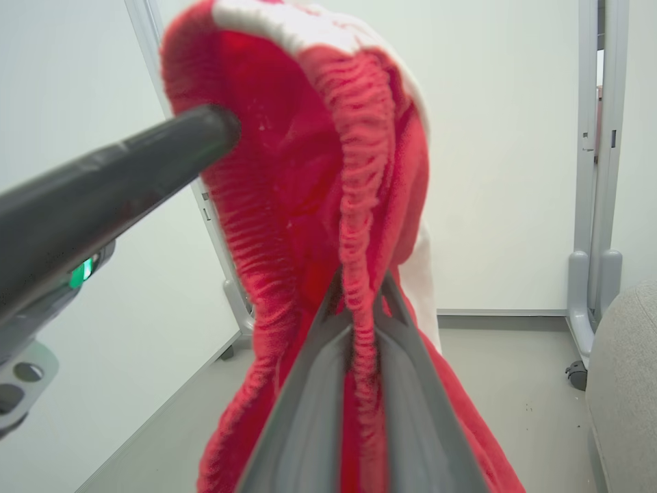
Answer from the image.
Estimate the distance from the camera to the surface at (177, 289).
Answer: It's about 873 mm away.
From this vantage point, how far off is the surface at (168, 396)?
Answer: The camera is 833 mm from the surface at (168, 396).
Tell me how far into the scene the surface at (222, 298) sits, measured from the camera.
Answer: Roughly 1007 mm from the viewpoint.
